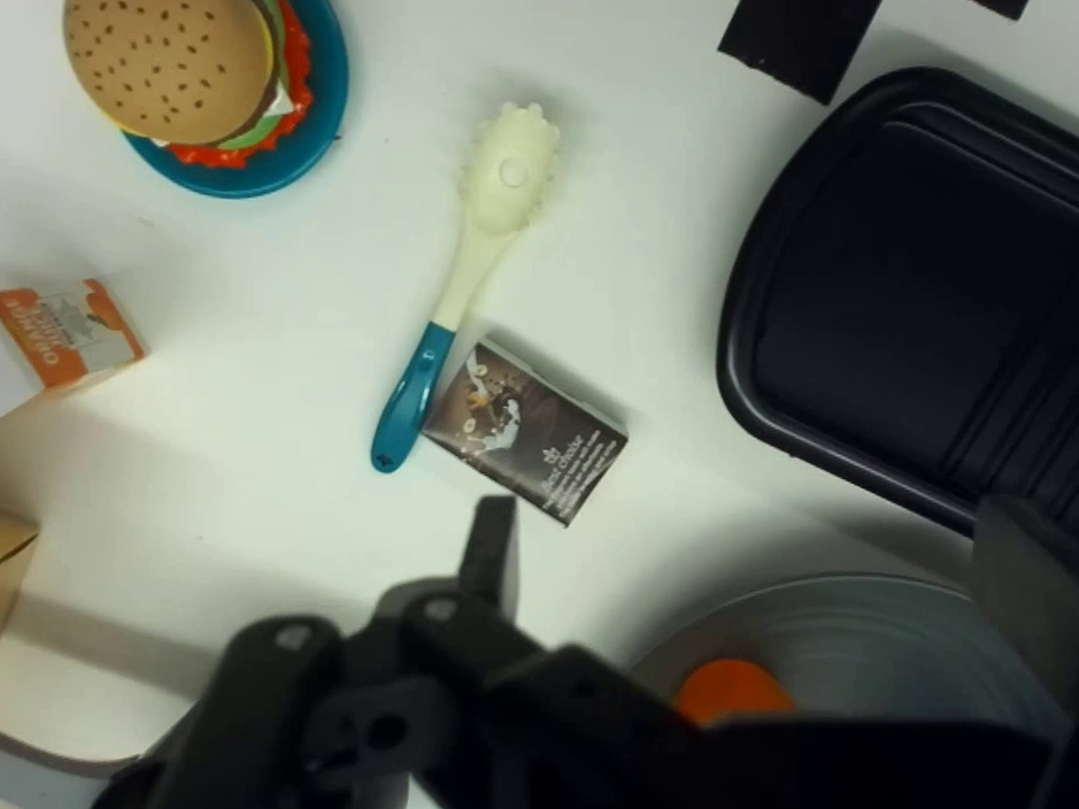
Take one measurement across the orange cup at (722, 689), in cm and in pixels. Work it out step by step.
Physical size ≈ 4.7 cm
Opposite edges: (673, 697), (778, 681)
Size in the image = sqrt((778 - 673)^2 + (697 - 681)^2) = 106 px
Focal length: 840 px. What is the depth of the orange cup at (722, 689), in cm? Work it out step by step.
Depth = focal length * physical size / size in the image = 840 * 4.7 / 106 = 37.2 cm
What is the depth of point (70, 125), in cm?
34.0
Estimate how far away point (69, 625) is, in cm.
40.0
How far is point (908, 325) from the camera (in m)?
0.346
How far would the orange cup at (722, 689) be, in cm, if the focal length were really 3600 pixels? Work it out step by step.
Depth = focal length * physical size / size in the image = 3600 * 4.7 / 106 = 159.6 cm
